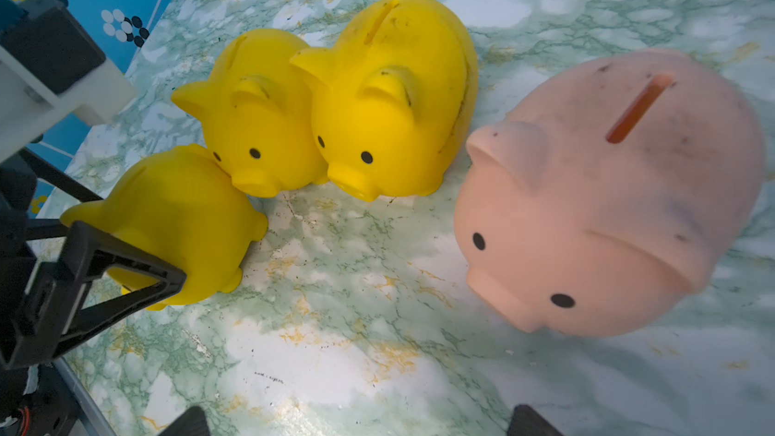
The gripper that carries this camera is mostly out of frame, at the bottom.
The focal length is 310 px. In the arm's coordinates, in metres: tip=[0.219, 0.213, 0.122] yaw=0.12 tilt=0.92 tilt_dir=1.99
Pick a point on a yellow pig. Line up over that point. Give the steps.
Yellow pig: pixel (393, 84)
Where the gripper would land: (416, 405)
Offset right in the image ~ 0.017 m (measured in the arm's xy plane; from this camera angle, the point appears left of the landing spot)
Offset up in the image ~ 0.136 m
Image right, in the arm's axes = (cos(yaw), sin(yaw)) = (cos(0.12), sin(0.12)) = (0.993, 0.120)
Image up, in the arm's axes = (-sin(yaw), cos(yaw)) = (-0.120, 0.993)
Move = offset right * image right + offset up * image up = 0.017 * (0.993, 0.120) + 0.136 * (-0.120, 0.993) = (0.001, 0.137) m
New position = tip + move = (0.219, 0.213) + (0.001, 0.137) = (0.220, 0.350) m
Distance to move = sqrt(0.001**2 + 0.137**2) = 0.137 m
Lined up before the move (within 0.02 m)? 0.137 >= 0.02, so no
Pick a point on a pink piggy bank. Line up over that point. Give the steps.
Pink piggy bank: pixel (614, 180)
Where the gripper would land: (416, 405)
Offset right in the image ~ 0.088 m
Offset up in the image ~ 0.068 m
Image right, in the arm's axes = (cos(yaw), sin(yaw)) = (cos(0.12), sin(0.12)) = (0.993, 0.120)
Image up, in the arm's axes = (-sin(yaw), cos(yaw)) = (-0.120, 0.993)
Move = offset right * image right + offset up * image up = 0.088 * (0.993, 0.120) + 0.068 * (-0.120, 0.993) = (0.079, 0.078) m
New position = tip + move = (0.219, 0.213) + (0.079, 0.078) = (0.298, 0.291) m
Distance to move = sqrt(0.079**2 + 0.078**2) = 0.111 m
Lined up before the move (within 0.02 m)? 0.111 >= 0.02, so no
